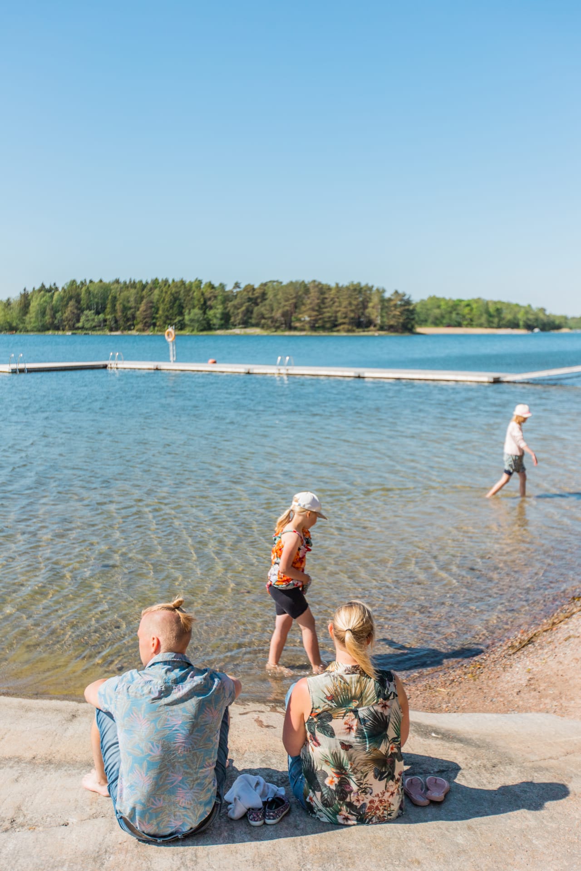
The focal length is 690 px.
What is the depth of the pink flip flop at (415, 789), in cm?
330.5
